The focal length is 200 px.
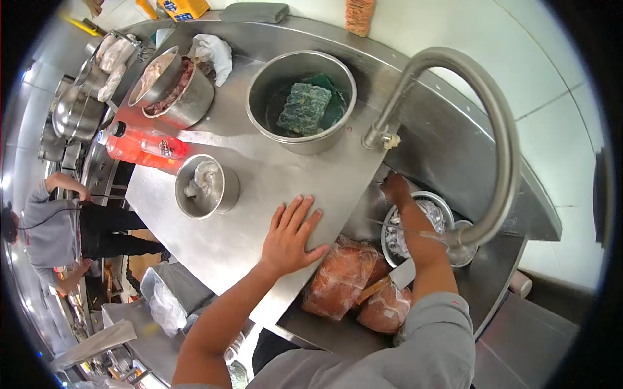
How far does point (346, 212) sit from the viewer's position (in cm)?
38.7

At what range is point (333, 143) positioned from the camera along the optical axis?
1.293ft

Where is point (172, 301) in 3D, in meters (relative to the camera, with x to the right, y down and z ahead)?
(-0.714, 0.562, 0.786)

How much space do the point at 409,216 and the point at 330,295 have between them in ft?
0.936

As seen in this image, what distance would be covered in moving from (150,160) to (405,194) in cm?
65.7

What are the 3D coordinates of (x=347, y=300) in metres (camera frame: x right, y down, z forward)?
(0.115, 0.280, 0.478)

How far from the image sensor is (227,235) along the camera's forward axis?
0.415m

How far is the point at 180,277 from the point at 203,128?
91.8 cm

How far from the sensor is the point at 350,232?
683 millimetres

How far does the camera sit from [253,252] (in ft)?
1.326

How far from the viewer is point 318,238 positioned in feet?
1.270

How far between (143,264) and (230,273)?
166.3cm

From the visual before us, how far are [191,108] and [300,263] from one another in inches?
16.28

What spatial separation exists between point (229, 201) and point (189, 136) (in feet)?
0.693

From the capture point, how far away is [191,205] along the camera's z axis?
378 mm

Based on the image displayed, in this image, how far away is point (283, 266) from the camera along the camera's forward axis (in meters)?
0.352

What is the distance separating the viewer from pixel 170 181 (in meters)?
0.435

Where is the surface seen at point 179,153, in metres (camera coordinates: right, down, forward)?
(-0.301, -0.106, 0.403)
